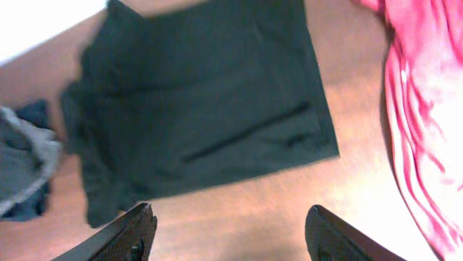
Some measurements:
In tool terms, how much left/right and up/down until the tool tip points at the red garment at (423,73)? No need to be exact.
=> right by 28 centimetres, then up by 1 centimetre
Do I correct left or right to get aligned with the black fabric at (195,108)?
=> left
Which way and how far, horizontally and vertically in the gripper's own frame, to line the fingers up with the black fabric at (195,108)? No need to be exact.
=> left by 7 centimetres, then down by 9 centimetres
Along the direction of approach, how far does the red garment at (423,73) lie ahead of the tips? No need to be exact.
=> roughly 27 centimetres
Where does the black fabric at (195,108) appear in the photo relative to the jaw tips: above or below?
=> above
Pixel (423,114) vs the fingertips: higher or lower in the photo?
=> higher
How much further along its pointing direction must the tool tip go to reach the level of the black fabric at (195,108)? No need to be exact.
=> roughly 39 centimetres
